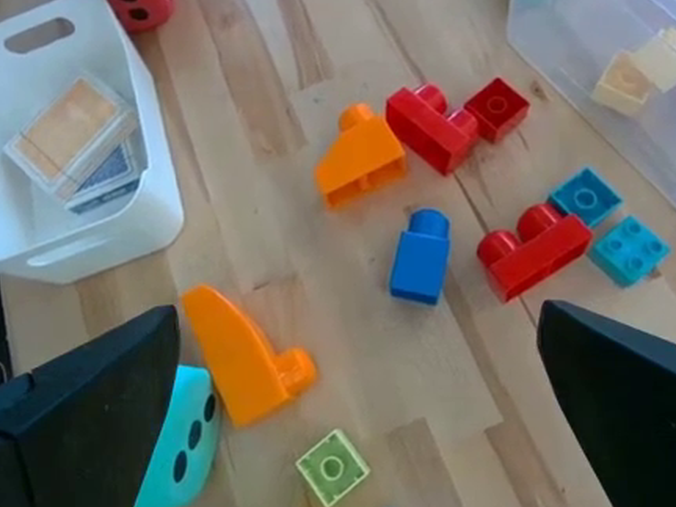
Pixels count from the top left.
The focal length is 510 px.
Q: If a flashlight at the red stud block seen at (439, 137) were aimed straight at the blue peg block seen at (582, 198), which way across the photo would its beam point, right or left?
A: Right.
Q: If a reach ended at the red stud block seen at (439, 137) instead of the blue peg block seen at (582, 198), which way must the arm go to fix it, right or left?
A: Right.
